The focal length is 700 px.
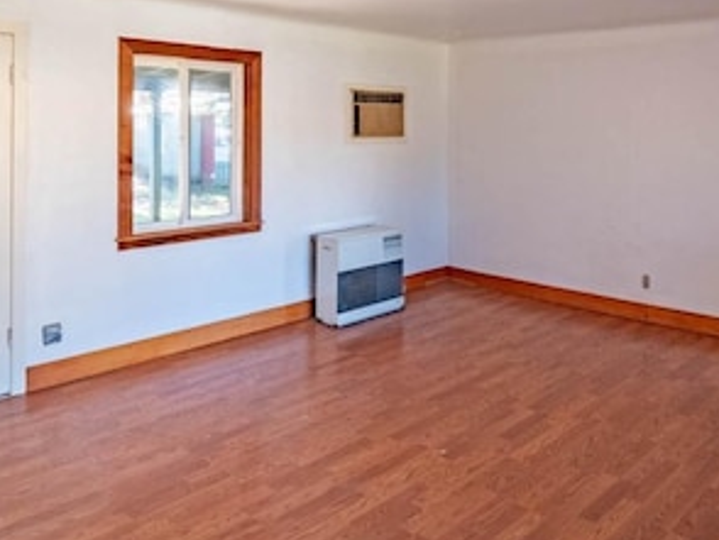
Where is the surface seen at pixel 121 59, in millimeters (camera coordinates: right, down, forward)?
(-1514, -1367, 4492)

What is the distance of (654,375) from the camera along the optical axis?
439 cm

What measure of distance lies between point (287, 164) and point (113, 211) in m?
1.40

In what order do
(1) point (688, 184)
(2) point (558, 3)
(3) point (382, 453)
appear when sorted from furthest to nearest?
1. (1) point (688, 184)
2. (2) point (558, 3)
3. (3) point (382, 453)

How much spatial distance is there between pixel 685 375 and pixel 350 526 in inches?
99.7

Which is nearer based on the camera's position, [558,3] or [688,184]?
[558,3]

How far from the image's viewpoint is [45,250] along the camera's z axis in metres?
4.40

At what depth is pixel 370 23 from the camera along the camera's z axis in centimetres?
535

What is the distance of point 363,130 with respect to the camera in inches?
237

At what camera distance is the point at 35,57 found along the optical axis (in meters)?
4.15

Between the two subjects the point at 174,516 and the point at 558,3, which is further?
the point at 558,3

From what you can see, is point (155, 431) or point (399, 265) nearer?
point (155, 431)

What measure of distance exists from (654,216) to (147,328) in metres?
3.81

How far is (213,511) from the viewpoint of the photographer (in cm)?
308

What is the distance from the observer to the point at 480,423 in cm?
379

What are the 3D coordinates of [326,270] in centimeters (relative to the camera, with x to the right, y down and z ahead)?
(-24, -4, 563)

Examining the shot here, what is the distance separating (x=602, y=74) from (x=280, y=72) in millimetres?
2640

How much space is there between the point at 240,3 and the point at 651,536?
12.7 ft

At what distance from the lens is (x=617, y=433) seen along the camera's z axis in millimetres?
3609

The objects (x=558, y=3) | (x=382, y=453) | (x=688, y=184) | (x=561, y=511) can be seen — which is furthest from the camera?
(x=688, y=184)

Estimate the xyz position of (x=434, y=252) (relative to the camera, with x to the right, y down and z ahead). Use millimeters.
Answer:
(751, -205, 6937)

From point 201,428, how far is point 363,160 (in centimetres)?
296

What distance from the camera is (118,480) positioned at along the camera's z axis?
133 inches
